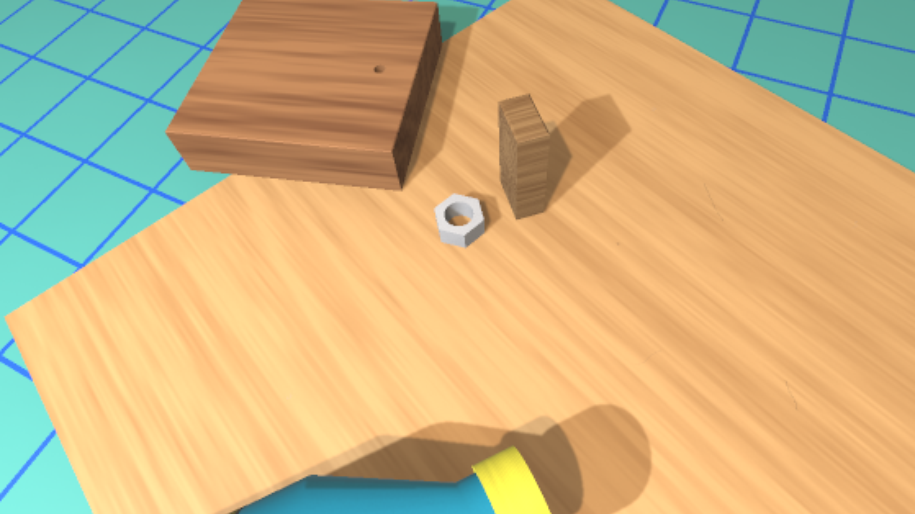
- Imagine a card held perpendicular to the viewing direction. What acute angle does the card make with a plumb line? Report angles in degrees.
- 59 degrees
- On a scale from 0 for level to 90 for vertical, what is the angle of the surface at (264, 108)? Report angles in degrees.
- 0 degrees
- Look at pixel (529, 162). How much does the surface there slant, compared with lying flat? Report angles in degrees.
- 90 degrees
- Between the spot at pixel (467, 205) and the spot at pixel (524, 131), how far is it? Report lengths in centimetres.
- 5 cm
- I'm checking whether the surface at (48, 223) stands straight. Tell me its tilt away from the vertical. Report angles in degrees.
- 90 degrees
